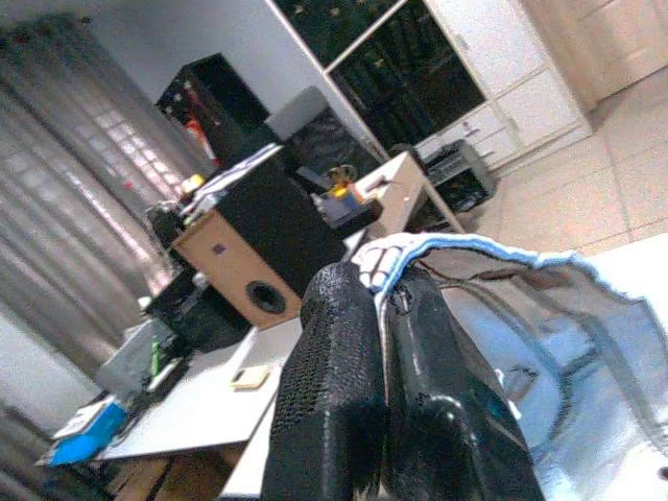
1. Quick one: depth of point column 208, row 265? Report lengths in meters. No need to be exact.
That's 1.05 meters.
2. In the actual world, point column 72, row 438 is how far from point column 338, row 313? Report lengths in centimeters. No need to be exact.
Estimated: 147 centimeters.
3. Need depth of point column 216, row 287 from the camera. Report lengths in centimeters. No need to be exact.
That's 109 centimeters.
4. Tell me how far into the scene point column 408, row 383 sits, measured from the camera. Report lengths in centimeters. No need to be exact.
It's roughly 6 centimeters from the lens.
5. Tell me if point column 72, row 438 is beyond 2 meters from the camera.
No
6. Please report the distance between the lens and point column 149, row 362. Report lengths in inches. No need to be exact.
Around 54 inches.
